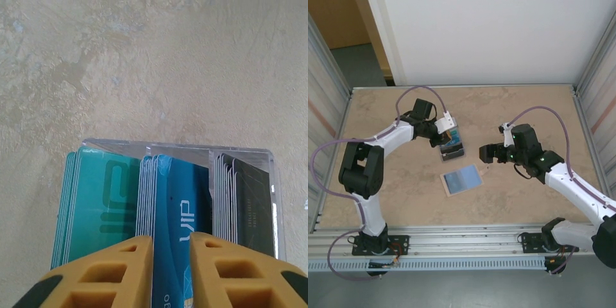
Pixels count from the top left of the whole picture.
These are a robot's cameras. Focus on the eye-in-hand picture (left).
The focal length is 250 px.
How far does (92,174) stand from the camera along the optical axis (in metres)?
0.12

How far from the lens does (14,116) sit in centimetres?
21.7

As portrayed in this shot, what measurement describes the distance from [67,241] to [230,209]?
0.253 ft

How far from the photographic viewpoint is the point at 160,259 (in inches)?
4.56

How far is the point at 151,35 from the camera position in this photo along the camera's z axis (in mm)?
218

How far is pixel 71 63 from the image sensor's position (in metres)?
0.22

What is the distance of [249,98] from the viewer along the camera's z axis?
189mm

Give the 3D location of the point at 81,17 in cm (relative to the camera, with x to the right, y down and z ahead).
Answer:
(-6.7, -12.8, 23.4)

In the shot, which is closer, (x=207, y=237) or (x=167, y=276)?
(x=207, y=237)

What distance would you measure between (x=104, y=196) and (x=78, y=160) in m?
0.02

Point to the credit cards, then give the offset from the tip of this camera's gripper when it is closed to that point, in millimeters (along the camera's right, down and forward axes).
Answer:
[179,193], offset (8, -14, 35)

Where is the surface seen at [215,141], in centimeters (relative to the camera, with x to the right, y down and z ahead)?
(4.6, -0.9, 18.5)

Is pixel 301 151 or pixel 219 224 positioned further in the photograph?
pixel 301 151

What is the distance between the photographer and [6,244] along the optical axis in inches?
7.47

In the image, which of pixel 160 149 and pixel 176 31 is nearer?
pixel 160 149

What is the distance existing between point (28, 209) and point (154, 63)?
0.502 feet

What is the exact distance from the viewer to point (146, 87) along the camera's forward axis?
205mm

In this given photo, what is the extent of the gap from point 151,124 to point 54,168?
0.08 m
